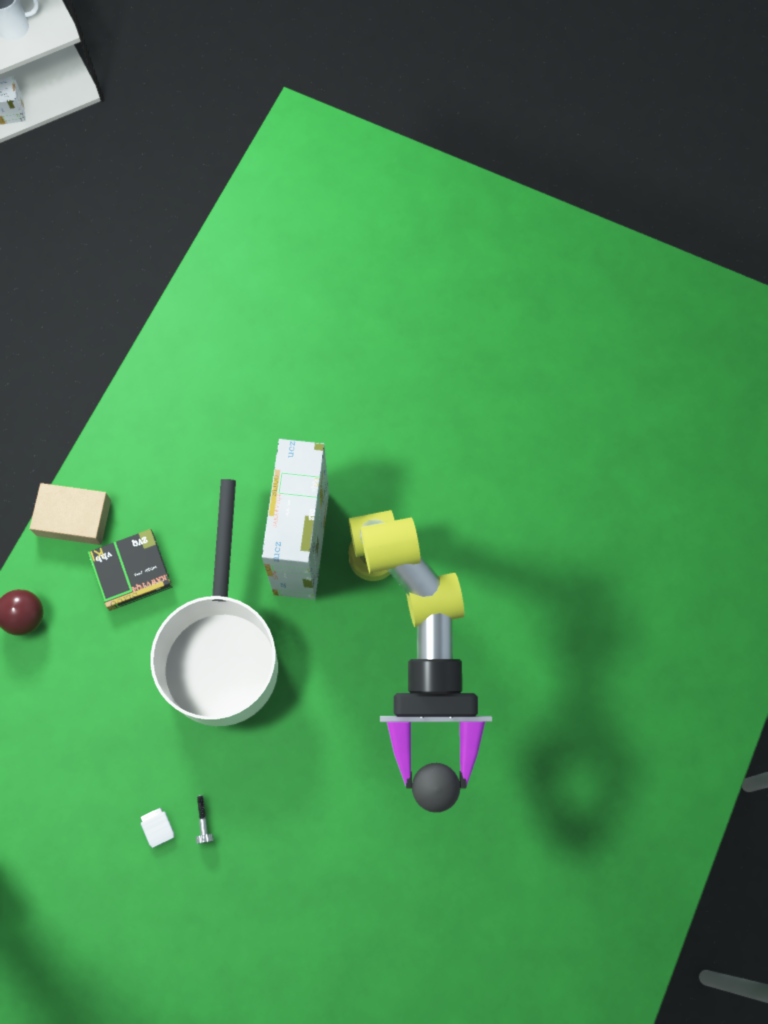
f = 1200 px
in the picture how much farther away the pot at (x=216, y=645) is than the ball at (x=436, y=787)
[centimeters] Roughly is fine. -> 37
I want to know how far the box at (x=70, y=514) is from the camera. [centimeters] Roughly is fine. -> 176
Find the distance between the ball at (x=436, y=787) and the pot at (x=216, y=645). [centimeters] Roughly is fine. -> 49
